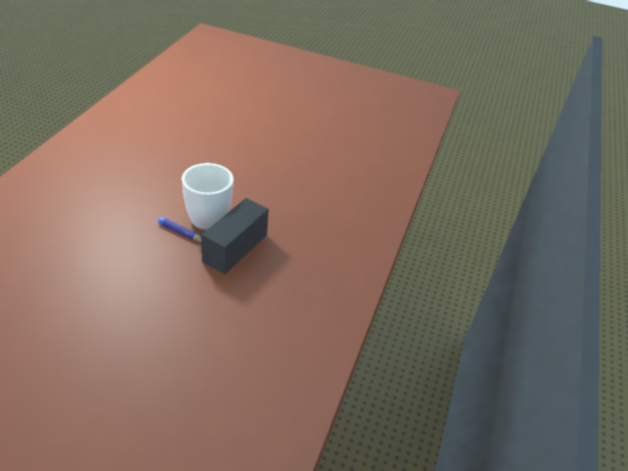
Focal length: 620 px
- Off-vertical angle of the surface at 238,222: 90°
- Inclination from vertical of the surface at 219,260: 0°
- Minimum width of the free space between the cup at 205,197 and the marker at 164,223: 1.7cm
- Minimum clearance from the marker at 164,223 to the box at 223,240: 1.5cm
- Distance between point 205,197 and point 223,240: 9.0cm
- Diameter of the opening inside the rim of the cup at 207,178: 7.8cm
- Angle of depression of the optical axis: 42°
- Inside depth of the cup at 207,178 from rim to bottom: 8.7cm
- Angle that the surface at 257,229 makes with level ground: 90°
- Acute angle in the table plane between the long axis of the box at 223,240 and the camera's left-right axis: 58°
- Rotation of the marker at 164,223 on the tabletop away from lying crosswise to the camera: 28°
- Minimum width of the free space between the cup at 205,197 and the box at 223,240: 1.8cm
